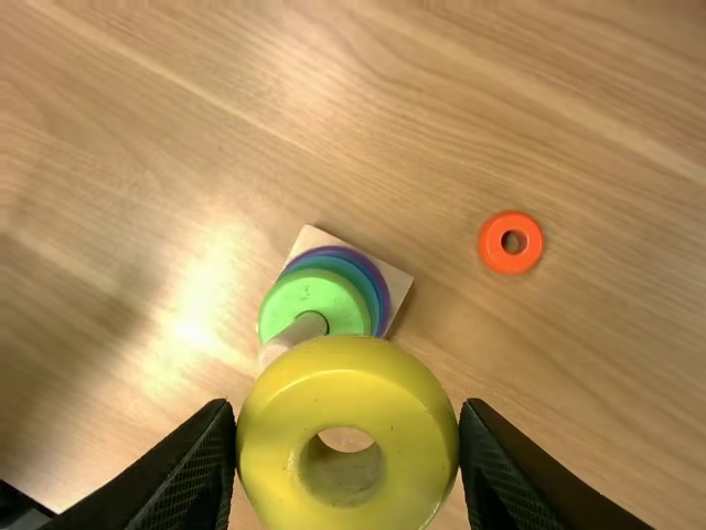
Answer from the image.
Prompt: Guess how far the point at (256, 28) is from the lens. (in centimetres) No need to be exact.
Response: 32 cm or so.

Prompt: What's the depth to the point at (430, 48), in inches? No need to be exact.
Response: Around 12 in.

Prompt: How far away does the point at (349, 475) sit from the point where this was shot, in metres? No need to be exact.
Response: Approximately 0.10 m.

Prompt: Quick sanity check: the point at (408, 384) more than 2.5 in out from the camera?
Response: Yep

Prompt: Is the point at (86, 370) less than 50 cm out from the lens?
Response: Yep

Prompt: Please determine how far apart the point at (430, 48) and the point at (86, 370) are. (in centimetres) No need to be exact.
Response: Around 36 cm.

